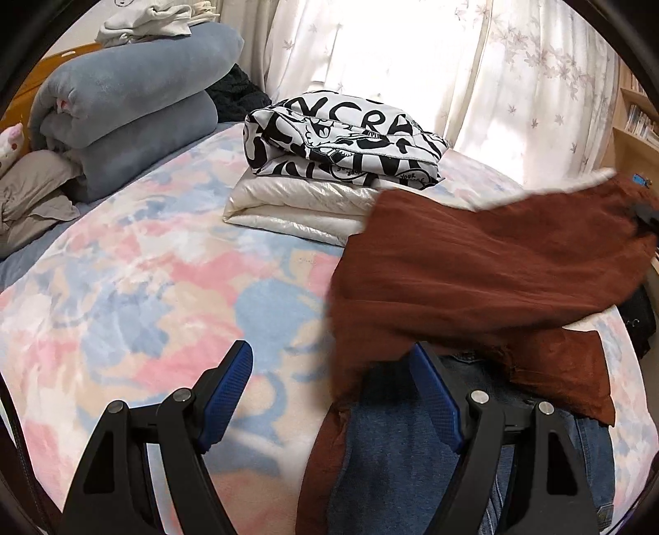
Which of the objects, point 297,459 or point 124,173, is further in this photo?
point 124,173

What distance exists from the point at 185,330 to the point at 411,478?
0.804 feet

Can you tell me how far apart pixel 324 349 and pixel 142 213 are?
0.391 meters

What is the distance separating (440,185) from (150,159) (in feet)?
2.648

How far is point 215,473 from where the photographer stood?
0.434ft

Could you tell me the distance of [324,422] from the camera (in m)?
0.183

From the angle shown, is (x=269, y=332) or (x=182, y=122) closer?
(x=269, y=332)

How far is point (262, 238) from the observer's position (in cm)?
35.3

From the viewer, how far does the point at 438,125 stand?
41.71 inches

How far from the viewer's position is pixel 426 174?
287 mm

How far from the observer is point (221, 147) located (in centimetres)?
59.1

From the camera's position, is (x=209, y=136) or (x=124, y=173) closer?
(x=124, y=173)

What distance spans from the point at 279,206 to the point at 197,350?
9.15 inches

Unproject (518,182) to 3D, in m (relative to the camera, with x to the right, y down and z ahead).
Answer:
(1.107, -0.564, 1.082)

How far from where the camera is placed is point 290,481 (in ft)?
0.465

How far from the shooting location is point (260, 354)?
224 mm

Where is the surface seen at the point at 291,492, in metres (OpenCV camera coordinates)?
(-0.027, 0.156, 0.135)
